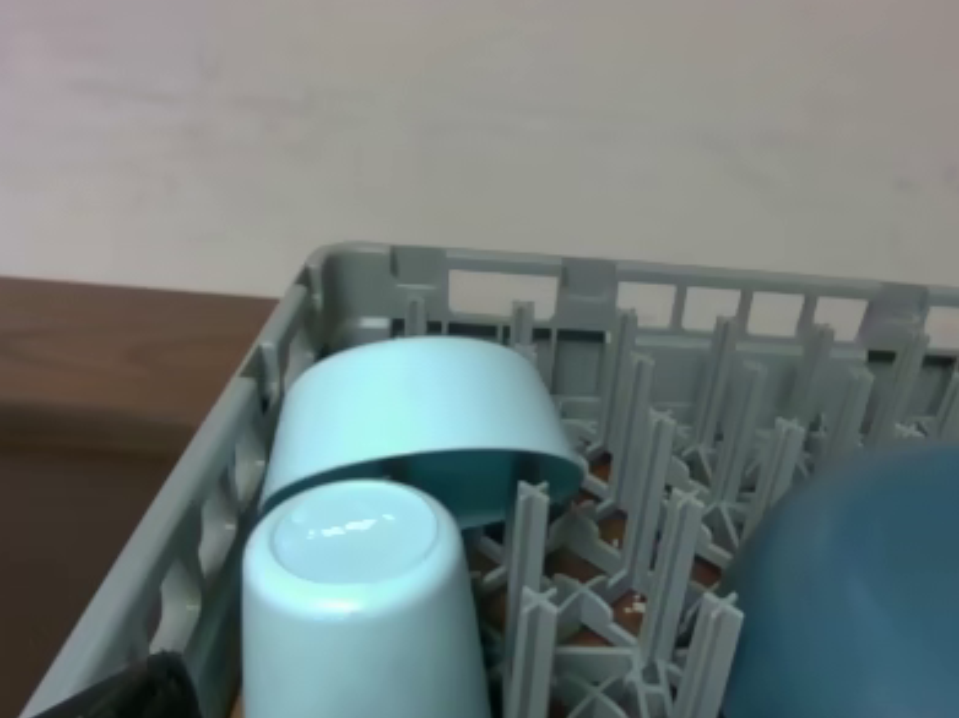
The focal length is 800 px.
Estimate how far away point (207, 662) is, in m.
0.240
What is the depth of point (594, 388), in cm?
47.4
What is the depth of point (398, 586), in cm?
19.6
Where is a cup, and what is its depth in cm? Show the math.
Location: (364, 675)
Edges: (242, 669), (480, 660)
Apparent size = √((480 − 242)² + (669 − 660)²) = 238 px
Actual size ≈ 6.3 cm
Distance = focal length × actual size / apparent size = 800 × 6.3 / 238 = 21.2 cm
